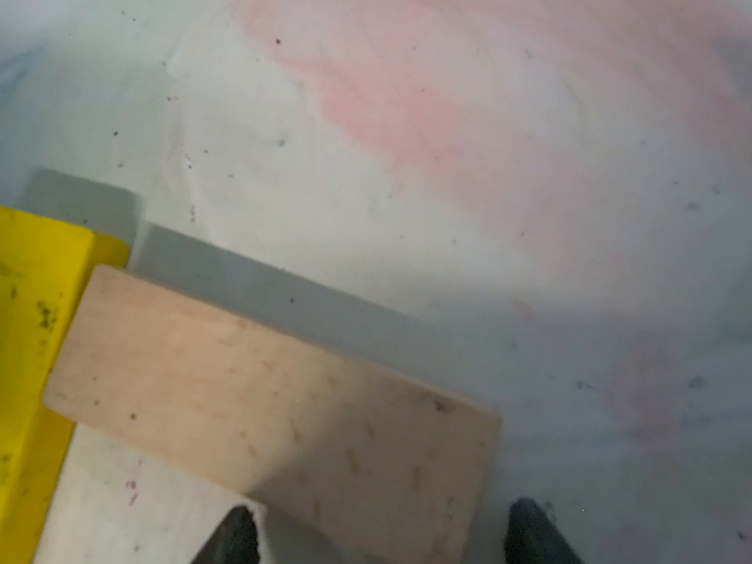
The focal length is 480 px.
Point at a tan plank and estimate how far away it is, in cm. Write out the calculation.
Pixel: (308, 428)
Edge pixels: (69, 329), (477, 502)
Size in the image = sqrt((477 - 69)^2 + (502 - 329)^2) = 443 px
True size: about 8.8 cm
Distance from the camera = focal length * true size / size in the image = 480 * 8.8 / 443 = 9.5 cm
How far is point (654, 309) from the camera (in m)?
0.103
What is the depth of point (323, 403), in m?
0.092
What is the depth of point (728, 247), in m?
0.103
